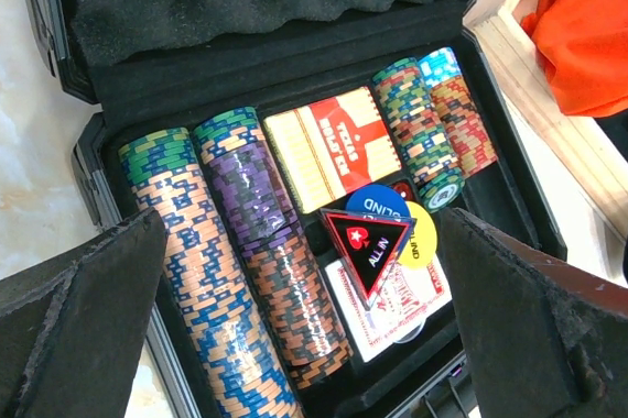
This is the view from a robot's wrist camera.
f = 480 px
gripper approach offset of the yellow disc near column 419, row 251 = 0.08 m
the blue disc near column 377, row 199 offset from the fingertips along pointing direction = 0.11 m
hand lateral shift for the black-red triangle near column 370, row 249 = right 0.04 m
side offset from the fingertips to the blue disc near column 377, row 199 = right 0.05 m
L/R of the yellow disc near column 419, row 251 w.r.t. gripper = right
